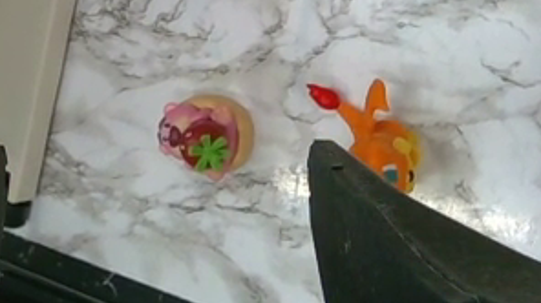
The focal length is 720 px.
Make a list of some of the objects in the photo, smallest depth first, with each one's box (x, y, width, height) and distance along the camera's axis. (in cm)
- orange toy figurine: [309, 78, 113, 115]; 38.6 cm
- strawberry tart toy: [157, 95, 97, 86]; 44.8 cm

